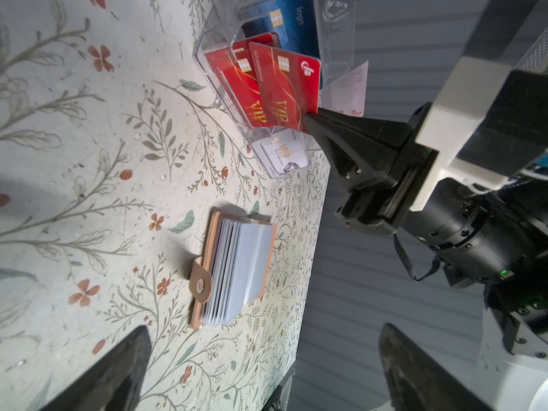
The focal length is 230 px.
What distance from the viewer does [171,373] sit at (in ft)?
0.65

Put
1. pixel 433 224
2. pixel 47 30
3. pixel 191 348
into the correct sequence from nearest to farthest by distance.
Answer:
pixel 47 30 < pixel 433 224 < pixel 191 348

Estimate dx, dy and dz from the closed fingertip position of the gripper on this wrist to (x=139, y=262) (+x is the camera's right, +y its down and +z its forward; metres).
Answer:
(-0.085, -0.015, 0.057)

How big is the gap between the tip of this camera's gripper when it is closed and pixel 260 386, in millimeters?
456

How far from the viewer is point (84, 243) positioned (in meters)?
0.12

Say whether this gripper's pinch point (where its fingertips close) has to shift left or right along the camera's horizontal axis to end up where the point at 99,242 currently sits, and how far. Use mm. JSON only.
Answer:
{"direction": "left", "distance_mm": 92}

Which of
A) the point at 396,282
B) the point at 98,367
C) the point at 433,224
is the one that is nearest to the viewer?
the point at 98,367

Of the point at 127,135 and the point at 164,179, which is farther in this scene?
the point at 164,179

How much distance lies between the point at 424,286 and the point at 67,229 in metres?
0.90

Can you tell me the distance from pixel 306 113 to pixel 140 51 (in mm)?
126

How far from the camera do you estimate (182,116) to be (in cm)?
16.7

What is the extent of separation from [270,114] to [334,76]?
93 mm

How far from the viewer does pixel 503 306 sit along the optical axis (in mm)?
200

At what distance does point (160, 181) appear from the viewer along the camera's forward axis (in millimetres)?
157

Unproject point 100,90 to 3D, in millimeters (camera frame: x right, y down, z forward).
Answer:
(-89, -55, 113)

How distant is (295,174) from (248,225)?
0.790ft

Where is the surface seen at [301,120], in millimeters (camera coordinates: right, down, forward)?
(24, -72, 210)

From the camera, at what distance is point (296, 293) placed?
2.096 ft

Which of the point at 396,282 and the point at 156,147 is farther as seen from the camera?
the point at 396,282

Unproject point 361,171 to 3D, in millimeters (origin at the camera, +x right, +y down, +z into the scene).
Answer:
(70, -26, 189)

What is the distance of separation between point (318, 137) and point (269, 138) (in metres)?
0.07

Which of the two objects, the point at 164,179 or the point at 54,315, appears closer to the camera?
the point at 54,315

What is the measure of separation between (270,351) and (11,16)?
54.7 centimetres

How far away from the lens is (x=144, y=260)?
6.08 inches

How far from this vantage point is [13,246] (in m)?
0.09

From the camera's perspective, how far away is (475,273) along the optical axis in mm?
208

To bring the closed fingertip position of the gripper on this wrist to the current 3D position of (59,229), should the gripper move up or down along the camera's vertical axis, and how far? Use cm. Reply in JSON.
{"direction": "up", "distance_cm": 4.0}
